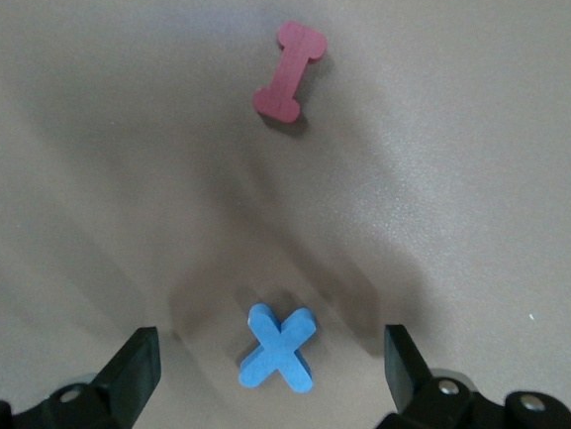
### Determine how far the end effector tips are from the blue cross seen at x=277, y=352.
0.8in

